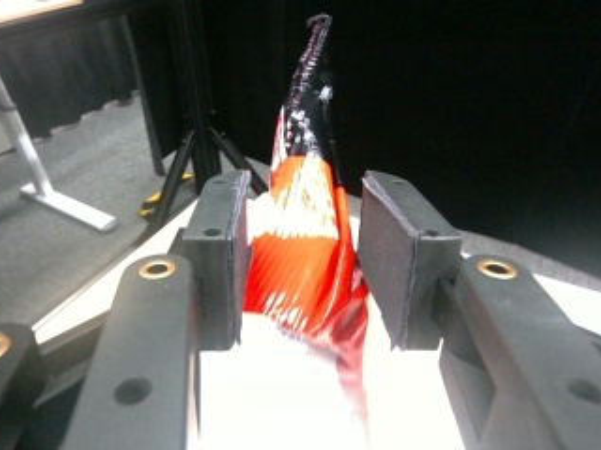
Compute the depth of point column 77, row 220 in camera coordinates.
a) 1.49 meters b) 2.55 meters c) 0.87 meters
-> a
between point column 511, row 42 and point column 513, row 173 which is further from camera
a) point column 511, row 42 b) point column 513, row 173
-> b
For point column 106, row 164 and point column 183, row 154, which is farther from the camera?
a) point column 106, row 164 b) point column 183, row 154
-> a
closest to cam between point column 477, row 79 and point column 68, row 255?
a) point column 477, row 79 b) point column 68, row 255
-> a
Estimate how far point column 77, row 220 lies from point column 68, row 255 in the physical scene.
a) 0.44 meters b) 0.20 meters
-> b
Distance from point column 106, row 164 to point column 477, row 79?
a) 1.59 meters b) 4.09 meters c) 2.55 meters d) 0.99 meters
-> a
